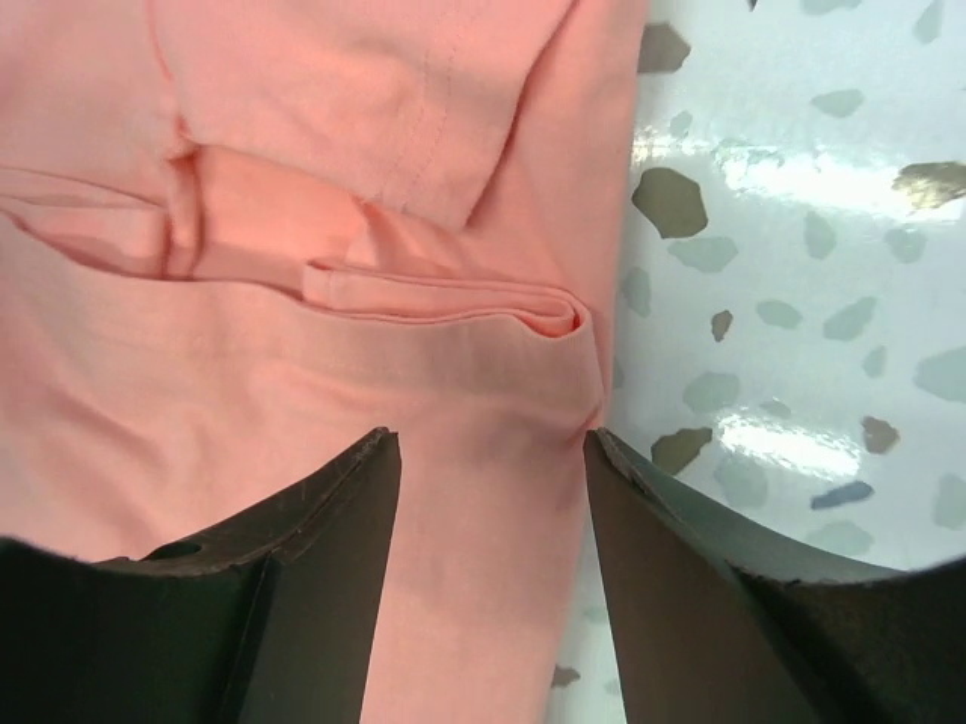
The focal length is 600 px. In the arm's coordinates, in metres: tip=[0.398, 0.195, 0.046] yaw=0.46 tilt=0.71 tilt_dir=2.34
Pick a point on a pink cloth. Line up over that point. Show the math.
Pink cloth: at (299, 225)
Going straight down, the gripper lands at: (511, 416)
Offset right in the image ≈ -0.068 m
Offset up in the image ≈ 0.055 m
Image right, in the arm's axes = (cos(yaw), sin(yaw)) = (cos(0.46), sin(0.46)) = (0.896, 0.444)
Image up, in the arm's axes = (-sin(yaw), cos(yaw)) = (-0.444, 0.896)
Move = offset right * image right + offset up * image up = -0.068 * (0.896, 0.444) + 0.055 * (-0.444, 0.896) = (-0.085, 0.019) m
Goal = tip + move = (0.398, 0.195) + (-0.085, 0.019) = (0.313, 0.214) m
Length of the move = sqrt((-0.085)^2 + 0.019^2) = 0.087 m
Lined up to begin with (within 0.02 m)? 0.087 >= 0.02, so no
